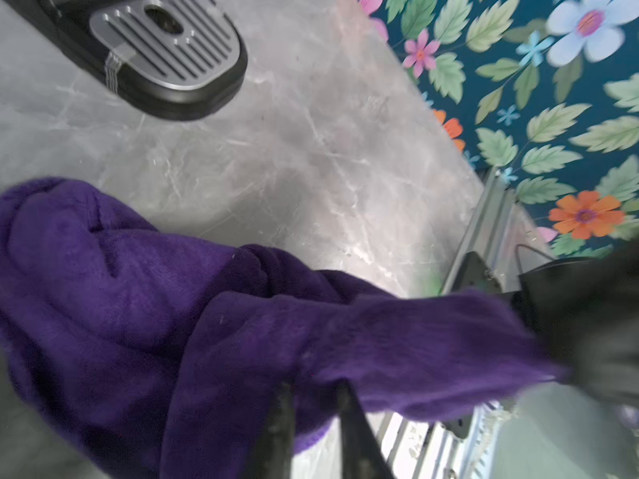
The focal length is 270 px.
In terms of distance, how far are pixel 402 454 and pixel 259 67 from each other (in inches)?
13.75

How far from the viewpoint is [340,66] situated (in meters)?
0.334

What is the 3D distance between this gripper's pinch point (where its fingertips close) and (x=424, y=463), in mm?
200

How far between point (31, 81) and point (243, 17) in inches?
7.44

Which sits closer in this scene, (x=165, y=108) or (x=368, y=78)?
(x=165, y=108)

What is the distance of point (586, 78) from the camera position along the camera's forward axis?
37.1 centimetres

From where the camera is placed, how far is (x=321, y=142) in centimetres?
27.7

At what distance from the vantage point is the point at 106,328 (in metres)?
0.114

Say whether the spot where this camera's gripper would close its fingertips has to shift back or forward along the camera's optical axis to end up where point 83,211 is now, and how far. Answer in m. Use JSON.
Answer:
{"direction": "forward", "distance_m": 0.031}

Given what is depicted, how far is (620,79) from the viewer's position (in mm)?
354

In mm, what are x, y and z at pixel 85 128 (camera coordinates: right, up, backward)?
(-151, 67, -174)

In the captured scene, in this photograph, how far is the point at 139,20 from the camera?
0.632 ft

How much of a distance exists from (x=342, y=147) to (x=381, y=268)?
12.9 cm

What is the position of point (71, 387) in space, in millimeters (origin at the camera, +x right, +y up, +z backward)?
(-100, -56, -108)

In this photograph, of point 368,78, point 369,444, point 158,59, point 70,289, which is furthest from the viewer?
point 368,78

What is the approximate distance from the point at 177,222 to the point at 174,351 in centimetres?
8.9

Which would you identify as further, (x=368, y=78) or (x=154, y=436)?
(x=368, y=78)

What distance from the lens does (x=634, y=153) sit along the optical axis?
38.3 cm

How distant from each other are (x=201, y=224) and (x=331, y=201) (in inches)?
4.72

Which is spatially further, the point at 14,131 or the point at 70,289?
the point at 14,131

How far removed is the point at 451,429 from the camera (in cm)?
24.4

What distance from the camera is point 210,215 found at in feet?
0.647

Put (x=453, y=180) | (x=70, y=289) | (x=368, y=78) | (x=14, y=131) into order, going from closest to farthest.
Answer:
(x=70, y=289), (x=14, y=131), (x=368, y=78), (x=453, y=180)

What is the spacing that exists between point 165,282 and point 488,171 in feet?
1.749

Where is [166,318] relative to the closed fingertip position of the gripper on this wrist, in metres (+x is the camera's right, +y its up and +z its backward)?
(-0.071, 0.017, -0.030)

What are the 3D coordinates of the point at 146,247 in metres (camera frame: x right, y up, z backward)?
(-0.081, -0.004, -0.126)

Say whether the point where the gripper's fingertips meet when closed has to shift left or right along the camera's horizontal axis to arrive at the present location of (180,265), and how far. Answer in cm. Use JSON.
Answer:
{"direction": "left", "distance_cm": 6.8}
